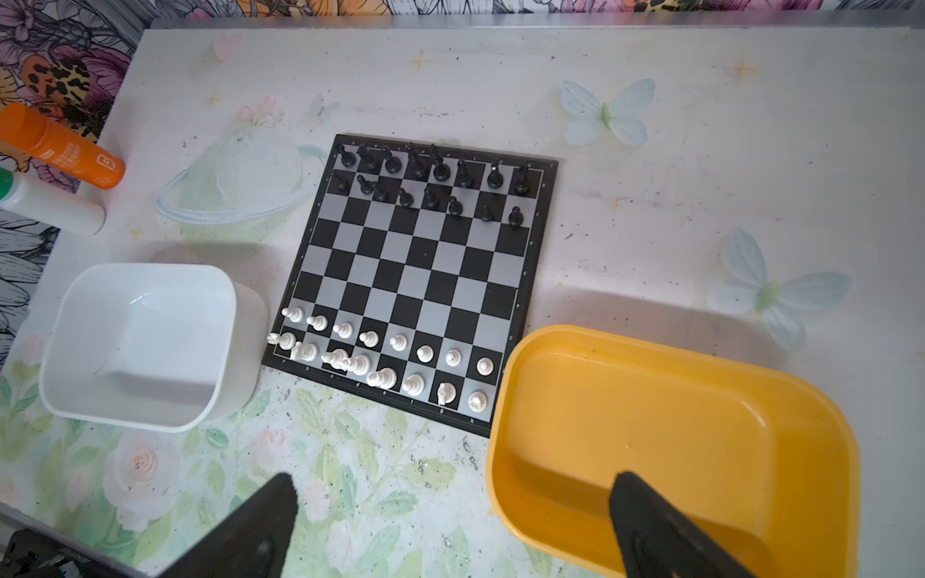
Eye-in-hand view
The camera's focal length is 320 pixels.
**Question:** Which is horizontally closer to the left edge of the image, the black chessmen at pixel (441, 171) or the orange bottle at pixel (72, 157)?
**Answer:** The orange bottle.

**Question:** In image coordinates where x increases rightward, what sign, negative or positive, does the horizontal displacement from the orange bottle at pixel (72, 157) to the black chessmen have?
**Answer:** Positive.

